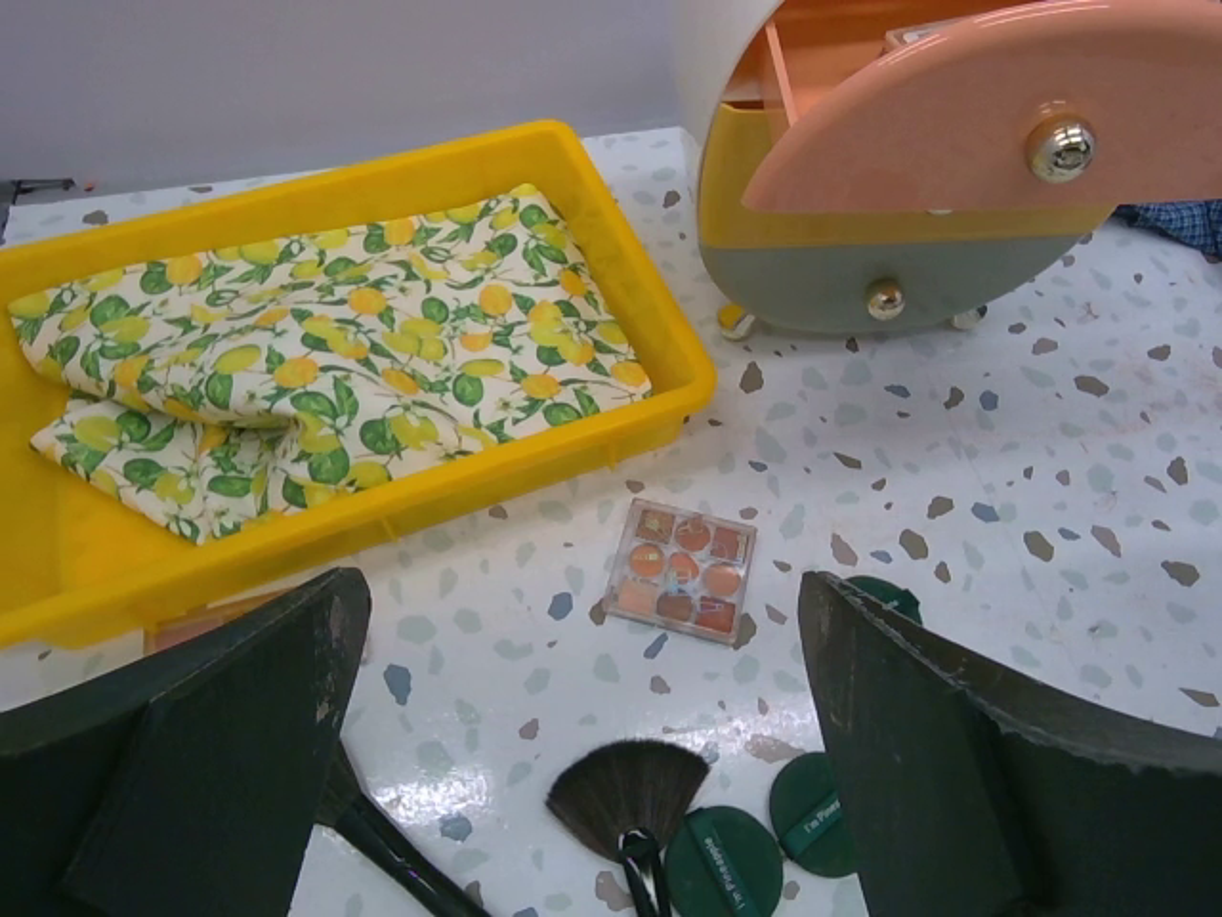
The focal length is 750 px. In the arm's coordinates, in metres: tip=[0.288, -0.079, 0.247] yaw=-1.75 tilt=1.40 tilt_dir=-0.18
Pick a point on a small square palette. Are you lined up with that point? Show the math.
Small square palette: at (680, 568)
Where the gripper would land if lowered vertically: (600, 779)
Error right in the image ≈ 0.041 m
Error up in the image ≈ 0.104 m
Image right, in the arm's axes = (cos(yaw), sin(yaw)) = (cos(-1.75), sin(-1.75)) = (-0.178, -0.984)
Image up, in the arm's axes = (-sin(yaw), cos(yaw)) = (0.984, -0.178)
Move = error right × image right + error up × image up = 0.041 × (-0.178, -0.984) + 0.104 × (0.984, -0.178) = (0.095, -0.059) m
Target = tip + move = (0.288, -0.079) + (0.095, -0.059) = (0.383, -0.138) m
Length of the move = √(0.095² + (-0.059)²) = 0.112 m
Lined up (within 0.02 m)? 0.112 ≥ 0.02, so no
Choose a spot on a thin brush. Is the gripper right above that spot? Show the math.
Thin brush: at (621, 801)
Where the gripper would land if lowered vertically: (600, 779)
Error right in the image ≈ 0.010 m
Error up in the image ≈ -0.009 m
Image right, in the arm's axes = (cos(yaw), sin(yaw)) = (cos(-1.75), sin(-1.75)) = (-0.178, -0.984)
Image up, in the arm's axes = (-sin(yaw), cos(yaw)) = (0.984, -0.178)
Move = error right × image right + error up × image up = 0.010 × (-0.178, -0.984) + (-0.009) × (0.984, -0.178) = (-0.011, -0.008) m
Target = tip + move = (0.288, -0.079) + (-0.011, -0.008) = (0.277, -0.087) m
Length of the move = √((-0.011)² + (-0.008)²) = 0.014 m
Lined up (within 0.02 m)? 0.014 < 0.02, so yes
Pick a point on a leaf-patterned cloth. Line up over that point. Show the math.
Leaf-patterned cloth: at (273, 377)
Where the gripper would land if lowered vertically: (600, 779)
Error right in the image ≈ -0.164 m
Error up in the image ≈ 0.179 m
Image right, in the arm's axes = (cos(yaw), sin(yaw)) = (cos(-1.75), sin(-1.75)) = (-0.178, -0.984)
Image up, in the arm's axes = (-sin(yaw), cos(yaw)) = (0.984, -0.178)
Move = error right × image right + error up × image up = -0.164 × (-0.178, -0.984) + 0.179 × (0.984, -0.178) = (0.205, 0.130) m
Target = tip + move = (0.288, -0.079) + (0.205, 0.130) = (0.493, 0.051) m
Length of the move = √(0.205² + 0.130²) = 0.243 m
Lined up to begin with (within 0.02 m)? 0.243 ≥ 0.02, so no
